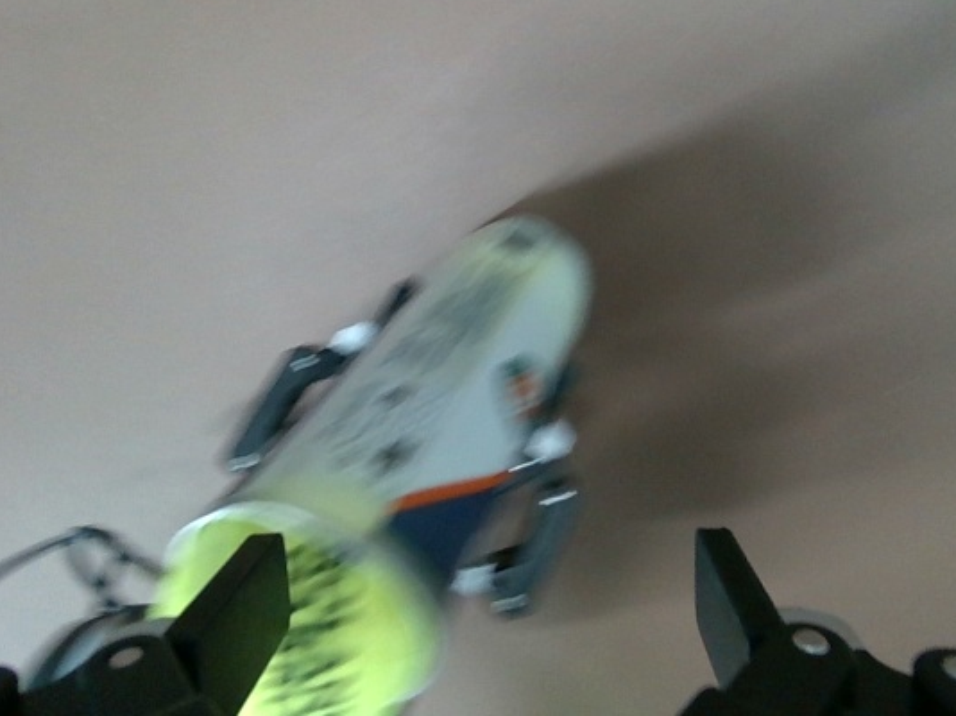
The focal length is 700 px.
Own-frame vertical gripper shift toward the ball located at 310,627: down
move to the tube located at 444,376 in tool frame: 18 mm to the left, 26 mm up, 57 mm forward
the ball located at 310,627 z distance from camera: 171 mm
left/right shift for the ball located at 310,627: 46 mm to the left
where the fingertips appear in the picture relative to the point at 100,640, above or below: above
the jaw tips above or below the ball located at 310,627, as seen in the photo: above
